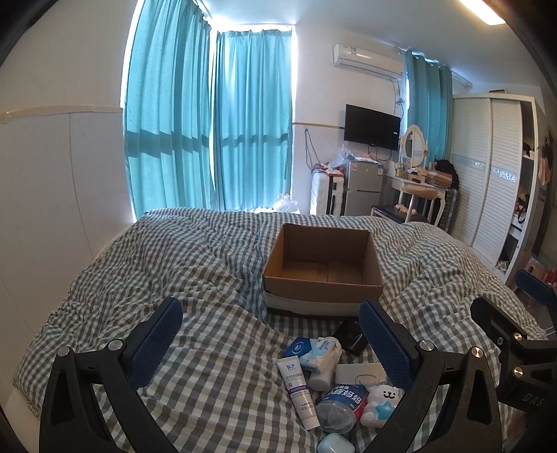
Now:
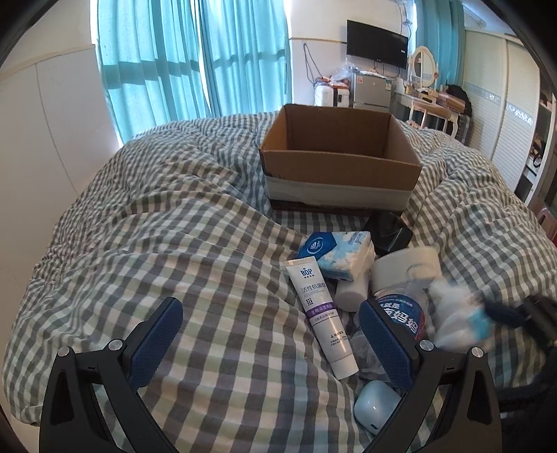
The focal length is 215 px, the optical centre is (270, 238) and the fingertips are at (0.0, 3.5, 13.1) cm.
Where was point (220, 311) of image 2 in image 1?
[237, 387]
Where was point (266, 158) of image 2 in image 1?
[267, 281]
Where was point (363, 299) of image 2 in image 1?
[327, 385]
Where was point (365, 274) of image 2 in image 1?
[329, 368]
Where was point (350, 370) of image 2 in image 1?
[314, 424]
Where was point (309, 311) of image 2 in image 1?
[290, 390]
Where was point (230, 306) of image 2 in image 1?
[243, 385]
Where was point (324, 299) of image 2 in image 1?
[300, 383]
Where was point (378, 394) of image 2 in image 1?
[335, 441]
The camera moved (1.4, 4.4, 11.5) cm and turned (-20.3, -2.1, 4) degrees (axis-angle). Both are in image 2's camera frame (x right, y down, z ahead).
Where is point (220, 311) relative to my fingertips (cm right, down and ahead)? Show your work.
In image 1: (237, 387)
Lens distortion: large, but it has little effect on this depth
With the camera's turn undone = (237, 387) rotated by (20.3, 2.1, -4) degrees = (256, 294)
Parallax in x = 256 - 220 = 36 px
Pixels from centre = 256 - 270 = -14 px
Depth = (focal length × move right - pixels from centre × move ahead) / parallax = (215 × 1.4 - (-14) × 11.5) / 36 = (301 - (-161)) / 36 = 462 / 36 = 12.8 cm
Right of the camera ≈ -3.2 cm
Down from the camera ≈ 4.6 cm
From the fingertips = (right, down, depth) - fingertips = (-3.2, 4.6, 12.8) - (0.0, 3.5, 13.1) = (-3.2, 1.1, -0.3) cm
Would closing now pinch that exact spot? maybe
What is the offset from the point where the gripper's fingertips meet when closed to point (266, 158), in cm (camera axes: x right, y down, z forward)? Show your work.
In image 1: (267, 281)
Lens distortion: too large to triangulate
Depth ≈ 26.2 cm
Right of the camera ≈ -0.5 cm
Down from the camera ≈ -10.3 cm
From the fingertips = (right, down, depth) - fingertips = (-0.5, -10.3, 26.2) - (0.0, 3.5, 13.1) = (-0.5, -13.8, 13.1) cm
Would closing now pinch that exact spot? no
